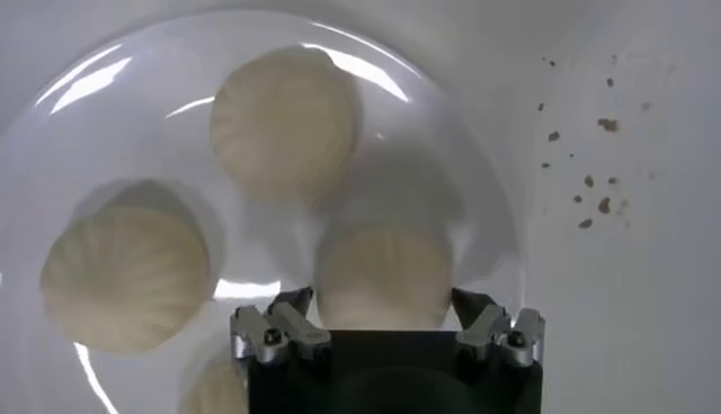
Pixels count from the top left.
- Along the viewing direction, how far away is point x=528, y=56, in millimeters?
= 243
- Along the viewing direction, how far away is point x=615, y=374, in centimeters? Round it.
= 25
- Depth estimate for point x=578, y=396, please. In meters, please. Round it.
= 0.25
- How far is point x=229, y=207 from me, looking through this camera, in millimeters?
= 228
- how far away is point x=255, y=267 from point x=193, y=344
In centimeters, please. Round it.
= 6
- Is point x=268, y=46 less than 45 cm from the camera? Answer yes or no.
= yes
